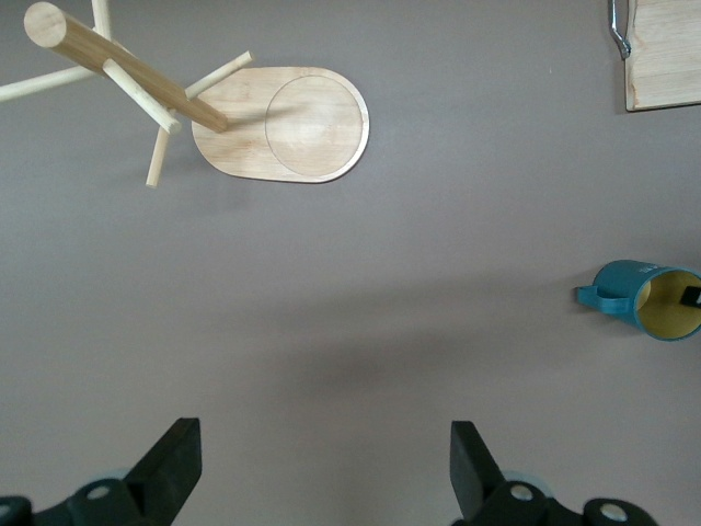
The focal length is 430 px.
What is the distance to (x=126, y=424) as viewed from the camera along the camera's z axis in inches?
23.31

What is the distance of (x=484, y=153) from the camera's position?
20.64 inches

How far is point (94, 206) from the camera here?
55.0 cm

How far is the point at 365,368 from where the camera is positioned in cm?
56.9

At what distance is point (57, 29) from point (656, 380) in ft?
2.346

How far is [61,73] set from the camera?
0.961ft

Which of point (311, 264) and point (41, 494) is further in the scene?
point (41, 494)

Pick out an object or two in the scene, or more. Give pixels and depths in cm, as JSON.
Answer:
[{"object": "cup", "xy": [629, 296], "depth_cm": 46.3}, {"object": "rack", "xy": [279, 121], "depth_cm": 51.8}]

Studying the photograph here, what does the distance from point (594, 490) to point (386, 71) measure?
0.625 metres

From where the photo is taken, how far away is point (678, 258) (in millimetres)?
536

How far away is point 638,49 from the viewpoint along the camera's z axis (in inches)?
19.14

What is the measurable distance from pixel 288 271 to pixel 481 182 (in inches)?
10.60

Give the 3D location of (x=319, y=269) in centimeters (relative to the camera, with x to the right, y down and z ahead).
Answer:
(-4.5, 0.2, 55.2)

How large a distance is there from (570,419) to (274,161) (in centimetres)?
51.8

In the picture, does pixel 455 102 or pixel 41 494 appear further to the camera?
pixel 41 494

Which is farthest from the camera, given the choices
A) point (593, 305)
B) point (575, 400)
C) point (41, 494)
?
point (41, 494)

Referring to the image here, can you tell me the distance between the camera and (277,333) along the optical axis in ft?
1.857

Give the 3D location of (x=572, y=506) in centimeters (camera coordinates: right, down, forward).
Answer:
(30.5, 33.4, 58.7)
